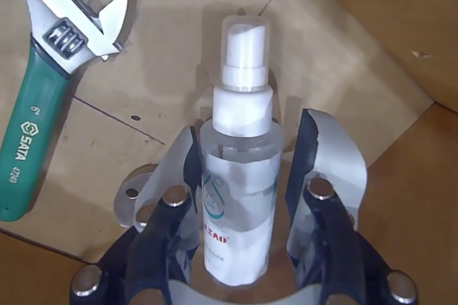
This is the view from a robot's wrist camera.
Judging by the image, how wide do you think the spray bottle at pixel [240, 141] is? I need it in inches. ~1.3 in.
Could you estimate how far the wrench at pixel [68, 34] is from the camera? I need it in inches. ~4.2 in.
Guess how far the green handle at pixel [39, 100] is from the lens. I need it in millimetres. ~119 mm.
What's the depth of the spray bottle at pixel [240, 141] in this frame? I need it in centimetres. ~10.8 cm.
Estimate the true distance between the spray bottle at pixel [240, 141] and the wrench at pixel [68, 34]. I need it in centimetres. ~8.5 cm.
